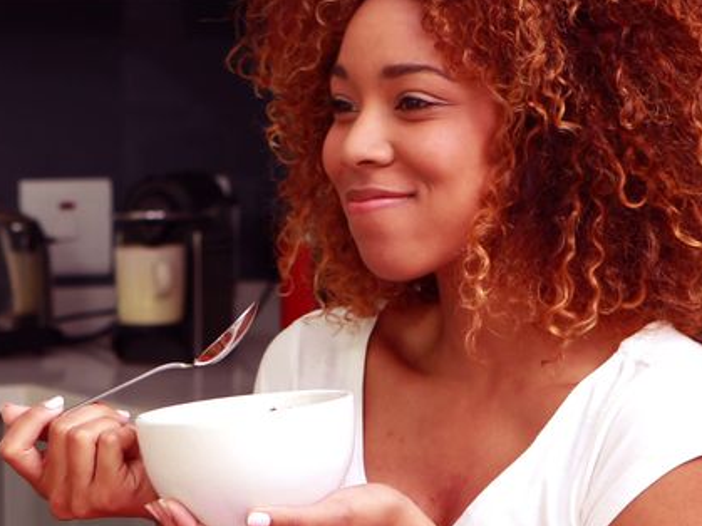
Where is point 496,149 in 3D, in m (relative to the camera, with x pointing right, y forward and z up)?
(0.09, 1.58, 0.07)

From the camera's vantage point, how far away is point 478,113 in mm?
1575

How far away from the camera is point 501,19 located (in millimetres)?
1546

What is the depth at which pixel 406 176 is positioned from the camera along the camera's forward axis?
157 cm

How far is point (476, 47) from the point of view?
1.55m

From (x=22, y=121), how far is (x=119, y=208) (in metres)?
0.20

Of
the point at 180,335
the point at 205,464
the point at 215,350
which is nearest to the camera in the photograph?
the point at 205,464

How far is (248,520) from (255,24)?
0.69 meters

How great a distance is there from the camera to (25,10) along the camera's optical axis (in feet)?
12.6

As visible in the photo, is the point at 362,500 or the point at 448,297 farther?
the point at 448,297

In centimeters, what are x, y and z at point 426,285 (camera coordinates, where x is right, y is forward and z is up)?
(5, 176, -2)

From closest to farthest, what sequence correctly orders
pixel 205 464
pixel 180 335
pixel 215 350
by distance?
pixel 205 464 → pixel 215 350 → pixel 180 335

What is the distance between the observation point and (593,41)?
1.58m

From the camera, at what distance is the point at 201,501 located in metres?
1.31

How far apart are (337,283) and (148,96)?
2.16 m

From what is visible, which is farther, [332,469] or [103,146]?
[103,146]

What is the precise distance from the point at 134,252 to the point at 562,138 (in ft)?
6.06

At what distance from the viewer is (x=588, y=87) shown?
158 cm

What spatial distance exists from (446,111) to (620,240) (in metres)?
0.14

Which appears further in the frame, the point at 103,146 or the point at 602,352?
the point at 103,146

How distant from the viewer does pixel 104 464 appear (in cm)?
143

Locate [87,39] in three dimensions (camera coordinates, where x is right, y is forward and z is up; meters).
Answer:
(-0.41, 3.88, 0.35)

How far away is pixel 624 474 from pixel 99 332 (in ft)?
7.46
